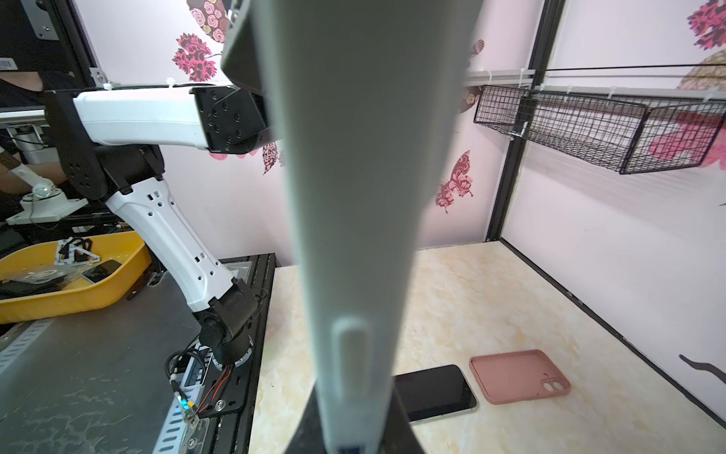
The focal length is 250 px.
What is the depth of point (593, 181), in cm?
57.7
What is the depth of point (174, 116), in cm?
26.5
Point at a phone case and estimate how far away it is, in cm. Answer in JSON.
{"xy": [518, 375], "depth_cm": 45.1}
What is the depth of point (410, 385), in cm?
43.2
